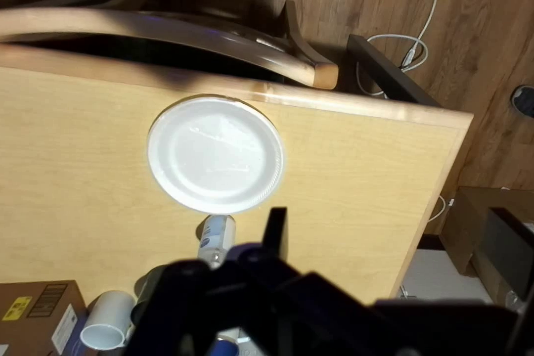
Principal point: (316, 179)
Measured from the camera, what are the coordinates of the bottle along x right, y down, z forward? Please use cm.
(-17.1, 10.1, 61.6)
